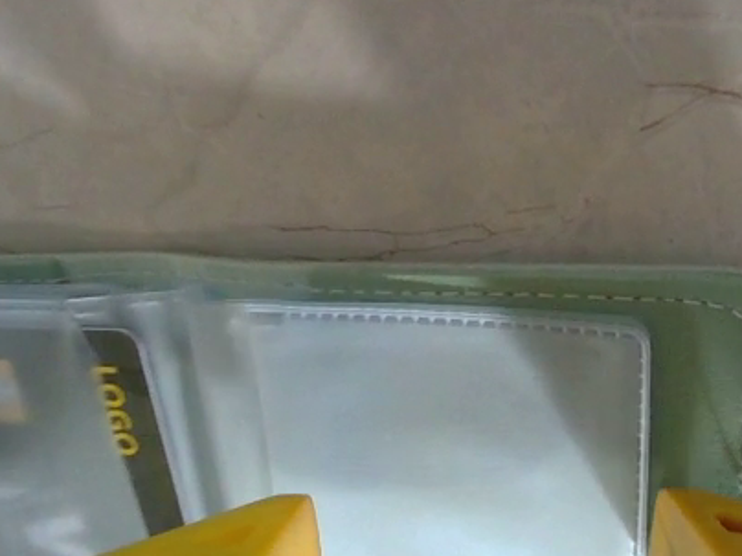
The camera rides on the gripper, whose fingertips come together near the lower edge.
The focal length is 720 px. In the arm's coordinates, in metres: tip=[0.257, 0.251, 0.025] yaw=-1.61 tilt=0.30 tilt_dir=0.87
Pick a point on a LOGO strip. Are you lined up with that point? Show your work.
LOGO strip: pixel (131, 421)
Spot straight below the gripper: (498, 489)
Offset right in the image ≈ -0.057 m
Offset up in the image ≈ 0.006 m
Image right, in the arm's axes = (cos(yaw), sin(yaw)) = (cos(-1.61), sin(-1.61)) = (-0.039, -0.999)
Image up, in the arm's axes = (-sin(yaw), cos(yaw)) = (0.999, -0.039)
Move = offset right × image right + offset up × image up = -0.057 × (-0.039, -0.999) + 0.006 × (0.999, -0.039) = (0.008, 0.057) m
Target = tip + move = (0.257, 0.251) + (0.008, 0.057) = (0.265, 0.308) m
Length of the move = √(0.008² + 0.057²) = 0.058 m
Lined up (within 0.02 m)? 0.058 ≥ 0.02, so no
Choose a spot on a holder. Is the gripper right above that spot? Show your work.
Holder: pixel (700, 369)
Spot straight below the gripper: (498, 489)
Offset right in the image ≈ 0.026 m
Offset up in the image ≈ 0.020 m
Image right, in the arm's axes = (cos(yaw), sin(yaw)) = (cos(-1.61), sin(-1.61)) = (-0.039, -0.999)
Image up, in the arm's axes = (-sin(yaw), cos(yaw)) = (0.999, -0.039)
Move = offset right × image right + offset up × image up = 0.026 × (-0.039, -0.999) + 0.020 × (0.999, -0.039) = (0.019, -0.027) m
Target = tip + move = (0.257, 0.251) + (0.019, -0.027) = (0.276, 0.224) m
Length of the move = √(0.019² + (-0.027)²) = 0.033 m
Lined up (within 0.02 m)? 0.033 ≥ 0.02, so no
